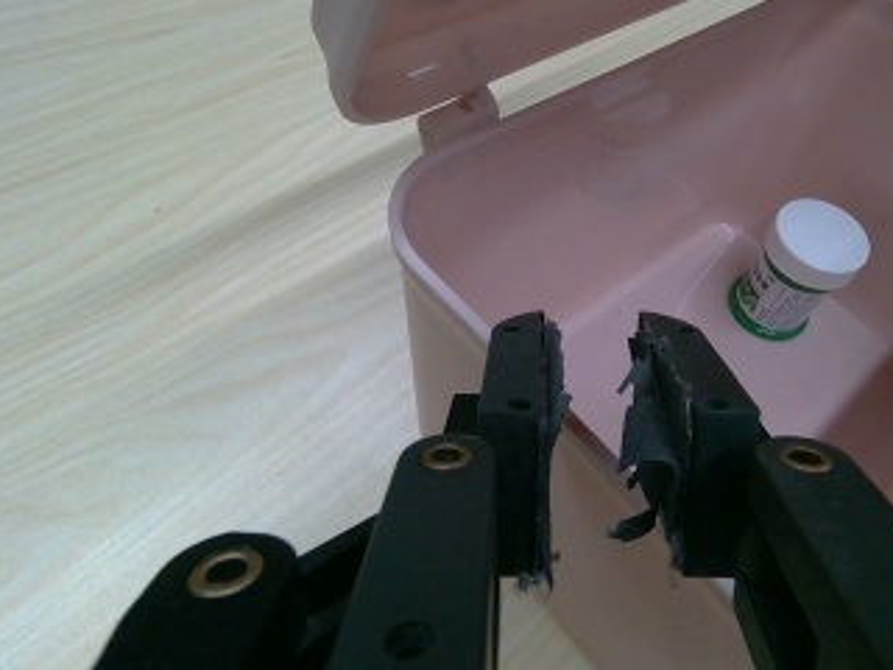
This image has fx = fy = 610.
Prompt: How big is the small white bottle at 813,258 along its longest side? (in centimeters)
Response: 6.5 cm

